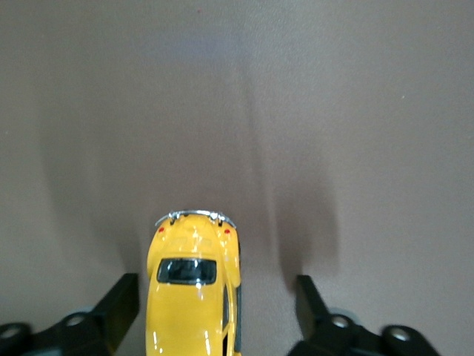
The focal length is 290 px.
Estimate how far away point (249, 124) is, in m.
0.150
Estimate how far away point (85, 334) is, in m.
0.099
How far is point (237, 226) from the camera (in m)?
0.154
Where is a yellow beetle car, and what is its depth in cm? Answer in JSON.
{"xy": [193, 261], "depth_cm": 12.2}
